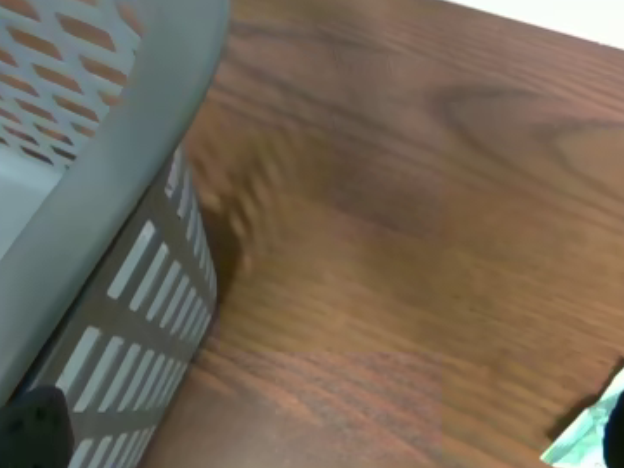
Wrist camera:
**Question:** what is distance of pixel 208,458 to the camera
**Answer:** roughly 356 millimetres

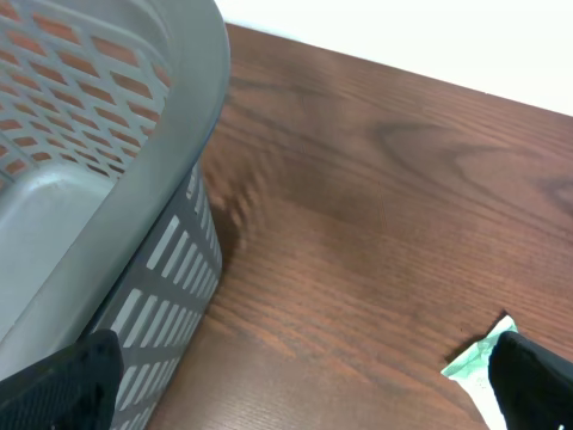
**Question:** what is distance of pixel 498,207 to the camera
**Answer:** roughly 408 millimetres

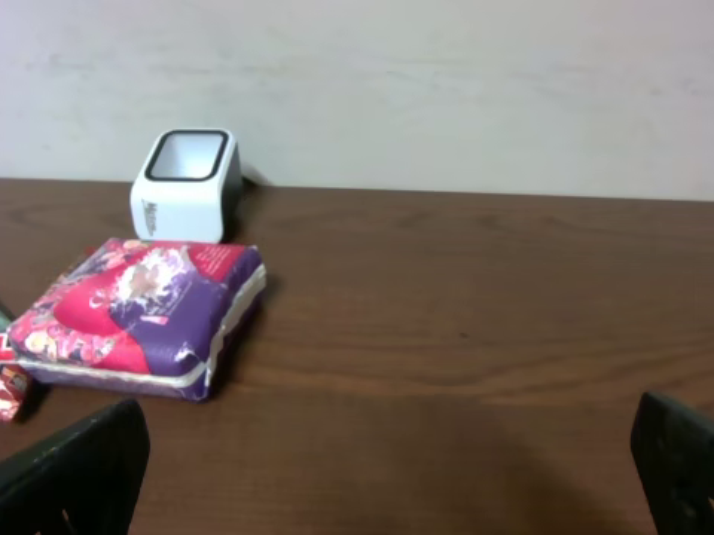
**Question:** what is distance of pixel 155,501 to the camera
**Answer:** roughly 259 millimetres

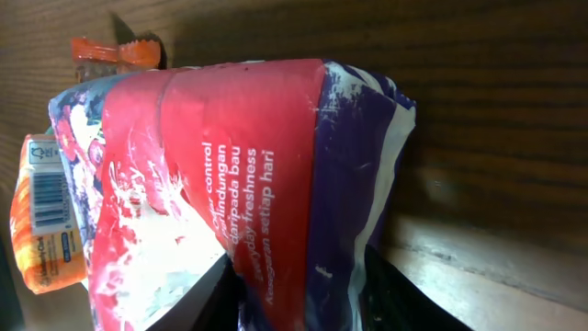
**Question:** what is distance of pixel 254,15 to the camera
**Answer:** roughly 115 millimetres

